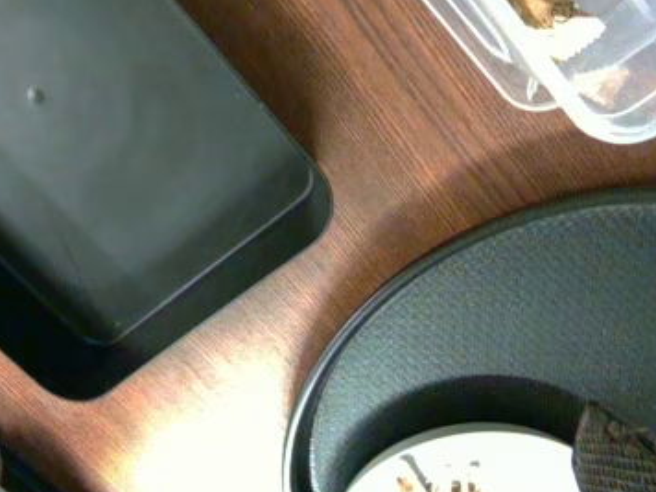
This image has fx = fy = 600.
### Distance to the surface at x=572, y=249 exceeds distance to the surface at x=185, y=10 by how much?
A) 1.9 in B) 3.9 in
A)

### Using depth, how far is the surface at x=597, y=293 from the surface at x=572, y=249?
A) 6.0 in B) 1.3 in C) 0.6 in D) 2.8 in
B)

### How far from the surface at x=301, y=339 is the surface at x=286, y=341 (inches)?
0.3 in.

### From the camera's point of view, is the surface at x=323, y=465 more than 10 in away?
A) No B) Yes
B)

### how far is it the surface at x=323, y=465 to the surface at x=345, y=175
A) 15.4 in B) 1.7 in C) 3.5 in D) 7.4 in
D)

### Give me the range from the camera to the surface at x=345, y=175.
A) 12.1 in B) 8.3 in C) 25.9 in D) 17.7 in
A)

### Compute the depth of the surface at x=301, y=339 in camera coordinates.
A) 13.6 in B) 6.9 in
A)

